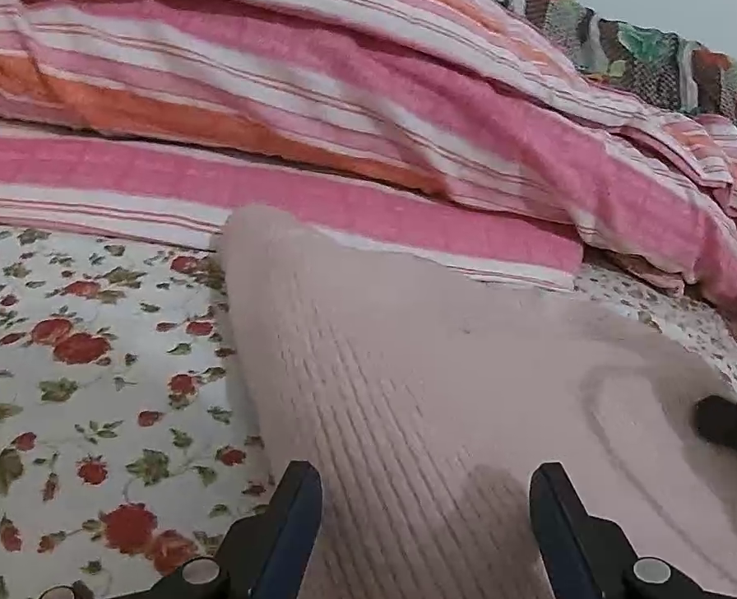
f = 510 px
* **3D dist the surface at (221, 400) to the surface at (279, 58) (metres):** 0.24
* **foreground pick, the surface at (226, 58) vs the surface at (574, 99):** surface at (226, 58)
* **camera proximity the surface at (45, 489) vs the surface at (170, 132):** surface at (45, 489)
* **the surface at (45, 489)–the surface at (226, 58) distance (metres):** 0.29
* **the surface at (221, 400) range from camera (metres):** 0.20
* **distance from camera to the surface at (279, 58) (metres):** 0.32
* **the surface at (331, 186) distance from viewpoint (metres):** 0.38
